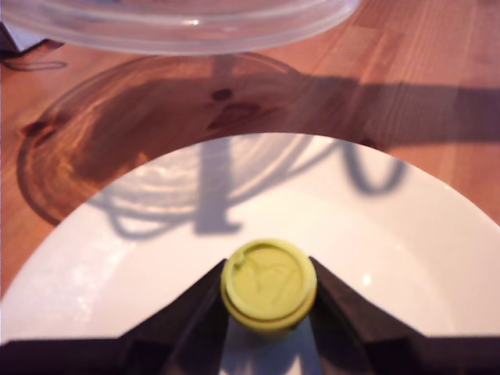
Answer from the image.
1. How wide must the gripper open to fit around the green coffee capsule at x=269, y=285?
0.030 m
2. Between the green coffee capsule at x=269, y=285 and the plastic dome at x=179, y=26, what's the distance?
0.090 m
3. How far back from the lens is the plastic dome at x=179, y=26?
0.120 m
